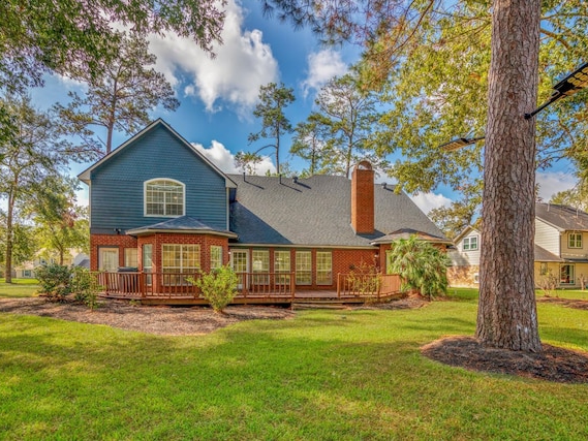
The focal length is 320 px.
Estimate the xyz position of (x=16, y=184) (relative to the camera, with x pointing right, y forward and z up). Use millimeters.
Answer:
(-17548, 19658, 2281)

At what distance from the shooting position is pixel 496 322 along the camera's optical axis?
198 inches

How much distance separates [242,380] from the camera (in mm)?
4308

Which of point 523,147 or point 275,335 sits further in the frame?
point 275,335

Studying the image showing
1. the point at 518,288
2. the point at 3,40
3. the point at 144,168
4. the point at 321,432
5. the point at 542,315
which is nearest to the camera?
the point at 321,432

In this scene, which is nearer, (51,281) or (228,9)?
(228,9)

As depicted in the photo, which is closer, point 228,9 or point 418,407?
point 418,407

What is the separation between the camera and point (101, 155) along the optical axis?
866 inches

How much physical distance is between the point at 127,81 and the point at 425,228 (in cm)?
2158

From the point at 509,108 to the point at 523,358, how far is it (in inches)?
149

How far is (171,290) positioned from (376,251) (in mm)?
9330

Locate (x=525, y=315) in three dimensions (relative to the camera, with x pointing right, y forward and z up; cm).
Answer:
(351, 493, -144)

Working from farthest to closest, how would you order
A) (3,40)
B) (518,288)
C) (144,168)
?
(144,168), (3,40), (518,288)

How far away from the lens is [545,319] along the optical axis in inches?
372

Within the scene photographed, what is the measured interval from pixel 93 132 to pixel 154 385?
23.0m

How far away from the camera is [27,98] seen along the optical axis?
20380mm

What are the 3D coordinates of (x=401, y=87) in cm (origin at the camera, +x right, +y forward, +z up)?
(360, 1081, 448)

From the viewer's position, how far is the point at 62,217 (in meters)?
21.4

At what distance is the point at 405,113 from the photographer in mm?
12038

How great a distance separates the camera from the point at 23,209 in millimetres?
22867

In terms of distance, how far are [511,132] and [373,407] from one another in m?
4.56

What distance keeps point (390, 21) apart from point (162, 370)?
28.8 feet

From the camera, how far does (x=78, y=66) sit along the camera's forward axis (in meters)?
6.89
